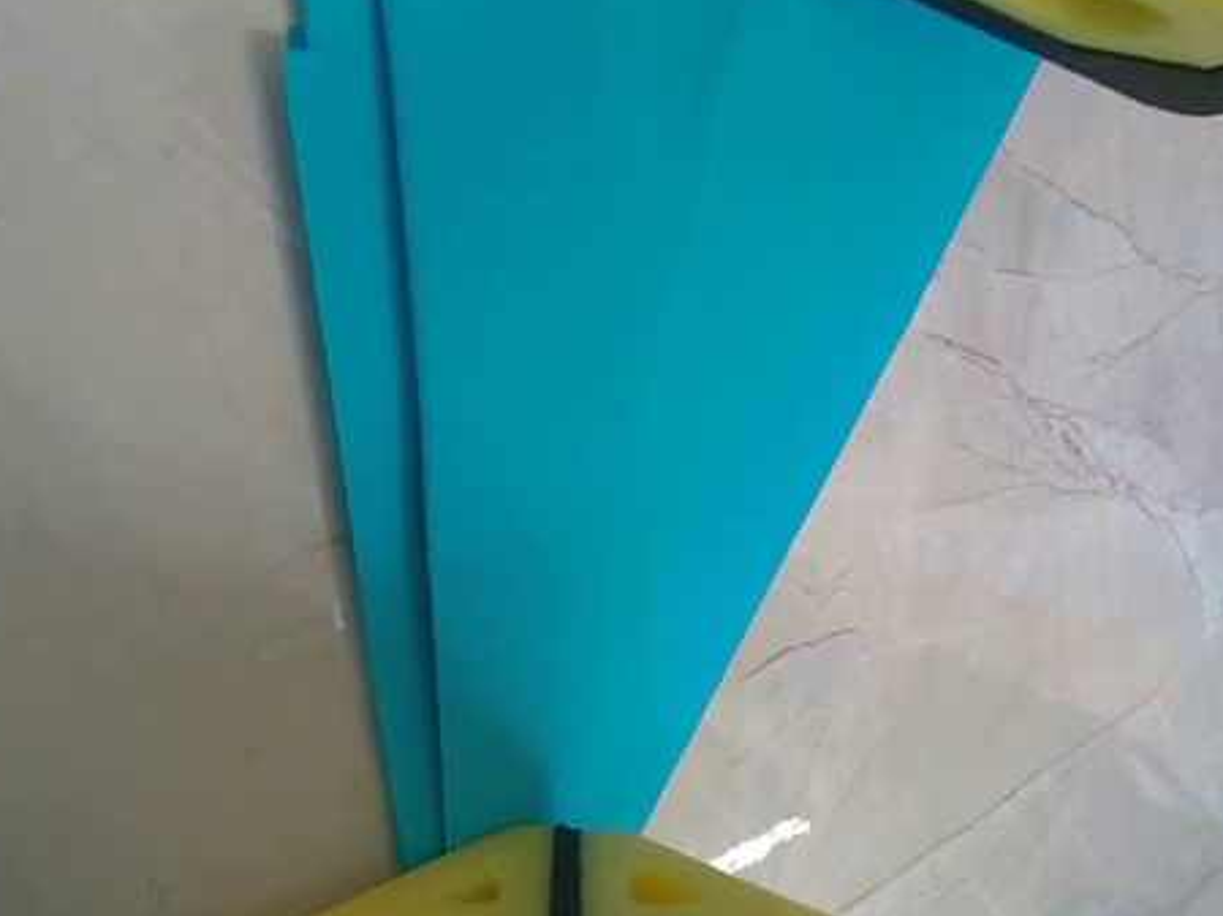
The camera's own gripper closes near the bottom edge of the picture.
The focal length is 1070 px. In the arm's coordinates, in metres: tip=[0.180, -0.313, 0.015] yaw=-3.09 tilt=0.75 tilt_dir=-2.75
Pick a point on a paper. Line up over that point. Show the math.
Paper: pixel (599, 324)
Going straight down, the gripper lands at: (541, 878)
Offset right in the picture: about 0.006 m
Offset up in the picture: about 0.048 m
Picture right, in the arm's axes = (cos(yaw), sin(yaw)) = (cos(-3.09), sin(-3.09)) = (-0.999, -0.052)
Picture up, in the arm's axes = (-sin(yaw), cos(yaw)) = (0.052, -0.999)
Move = offset right * picture right + offset up * picture up = 0.006 * (-0.999, -0.052) + 0.048 * (0.052, -0.999) = (-0.003, -0.048) m
New position = tip + move = (0.180, -0.313) + (-0.003, -0.048) = (0.177, -0.361) m
Distance to move = sqrt((-0.003)^2 + (-0.048)^2) = 0.048 m
Lined up before the move (within 0.02 m)? 0.048 >= 0.02, so no
